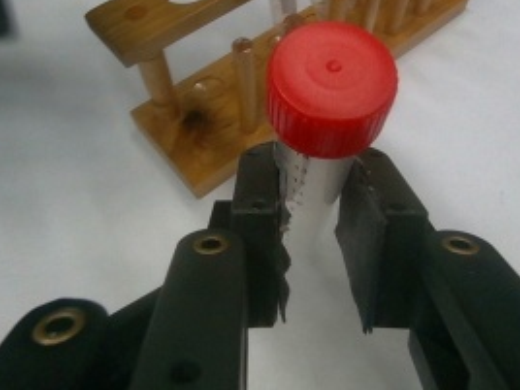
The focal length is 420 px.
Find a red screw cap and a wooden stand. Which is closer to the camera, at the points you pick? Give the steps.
Red screw cap: pixel (330, 68), depth ≈ 5.5 cm
Wooden stand: pixel (193, 117), depth ≈ 24.1 cm
Depths: 5.5 < 24.1
Answer: red screw cap
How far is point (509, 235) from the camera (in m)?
0.213
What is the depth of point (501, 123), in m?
0.253
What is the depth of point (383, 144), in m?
0.247
